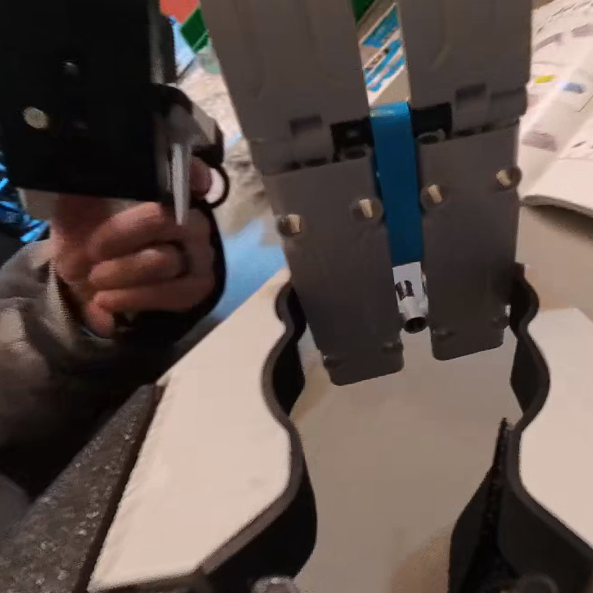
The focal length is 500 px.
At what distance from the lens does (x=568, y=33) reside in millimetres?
249

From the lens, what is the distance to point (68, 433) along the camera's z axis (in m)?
0.419

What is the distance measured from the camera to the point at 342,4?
0.085 metres

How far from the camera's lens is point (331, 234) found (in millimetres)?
111

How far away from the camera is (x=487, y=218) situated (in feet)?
0.352

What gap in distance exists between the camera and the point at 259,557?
6.9cm

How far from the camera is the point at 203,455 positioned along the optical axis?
0.081 metres

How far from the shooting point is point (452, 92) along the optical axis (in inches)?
3.63

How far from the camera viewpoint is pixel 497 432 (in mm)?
182
